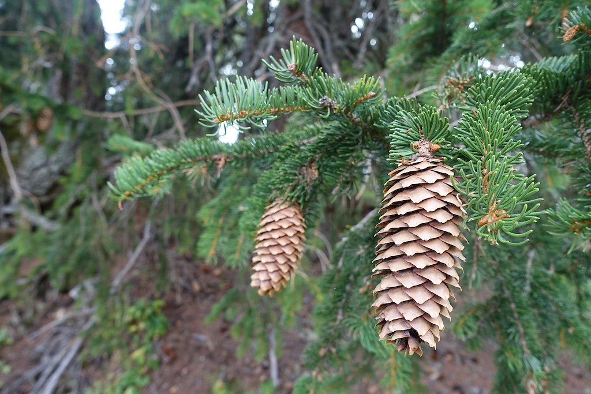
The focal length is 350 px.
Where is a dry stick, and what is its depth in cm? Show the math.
Position in the image: (140, 110)
Edge pixels: (82, 114), (199, 102)
Apparent size = sqrt((199 - 82)^2 + (114 - 102)^2) = 118 px
Actual size ≈ 22.7 cm
Distance from the camera = focal length * actual size / apparent size = 350 * 22.7 / 118 = 67.3 cm
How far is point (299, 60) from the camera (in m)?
0.258
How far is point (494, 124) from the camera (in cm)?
22.8
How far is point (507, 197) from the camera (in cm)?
21.5
